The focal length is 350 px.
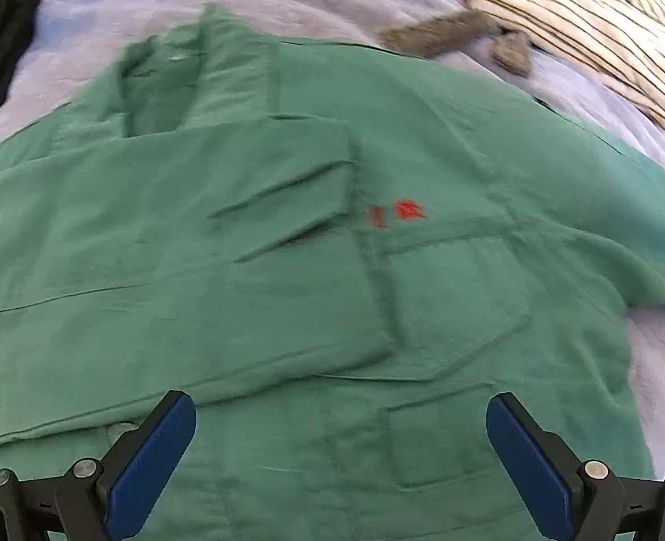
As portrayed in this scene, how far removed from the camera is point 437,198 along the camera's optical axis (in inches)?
7.04

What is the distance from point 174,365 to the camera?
0.148 meters

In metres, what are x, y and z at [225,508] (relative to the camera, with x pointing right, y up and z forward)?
(-0.047, -0.103, 0.122)

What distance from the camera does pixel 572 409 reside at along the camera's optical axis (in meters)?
0.136

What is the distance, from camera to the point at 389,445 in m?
0.136

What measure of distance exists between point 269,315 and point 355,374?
4.8 cm

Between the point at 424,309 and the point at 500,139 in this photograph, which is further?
the point at 500,139

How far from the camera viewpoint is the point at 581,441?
12.8 centimetres

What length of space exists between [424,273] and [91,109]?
252 mm

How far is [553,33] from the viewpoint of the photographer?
0.277 m

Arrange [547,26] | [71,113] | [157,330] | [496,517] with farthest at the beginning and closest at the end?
[547,26]
[71,113]
[157,330]
[496,517]

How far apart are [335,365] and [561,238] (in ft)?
0.484

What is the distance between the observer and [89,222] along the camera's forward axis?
17.3 centimetres

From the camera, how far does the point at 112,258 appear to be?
16.7cm

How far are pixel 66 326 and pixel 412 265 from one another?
18.8 cm

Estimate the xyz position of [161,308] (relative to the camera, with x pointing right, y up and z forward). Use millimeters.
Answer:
(-85, -18, 158)

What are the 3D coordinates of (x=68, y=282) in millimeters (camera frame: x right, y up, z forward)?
(-151, -5, 159)

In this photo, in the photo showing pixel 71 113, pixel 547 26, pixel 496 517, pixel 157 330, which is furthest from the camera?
pixel 547 26

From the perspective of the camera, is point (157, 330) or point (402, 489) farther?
point (157, 330)

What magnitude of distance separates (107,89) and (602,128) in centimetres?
41.2

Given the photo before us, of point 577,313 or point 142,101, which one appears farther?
point 142,101

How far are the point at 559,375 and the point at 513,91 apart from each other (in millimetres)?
205

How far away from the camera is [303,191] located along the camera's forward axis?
0.590 feet
